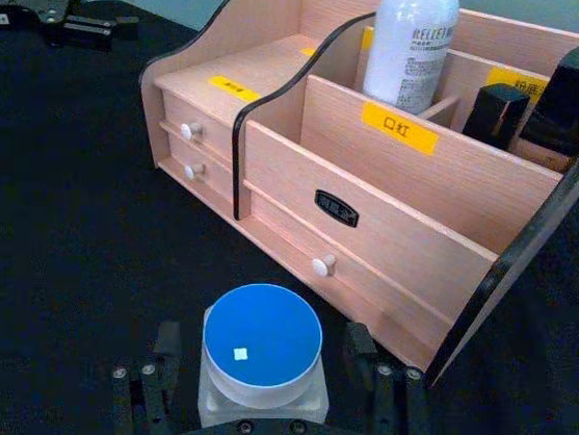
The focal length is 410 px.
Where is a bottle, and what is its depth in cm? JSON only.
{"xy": [418, 13], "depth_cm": 21.9}
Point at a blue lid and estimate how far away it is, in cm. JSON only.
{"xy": [263, 333], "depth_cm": 18.4}
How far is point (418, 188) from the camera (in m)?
0.249
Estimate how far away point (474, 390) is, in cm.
21.8
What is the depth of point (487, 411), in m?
0.210
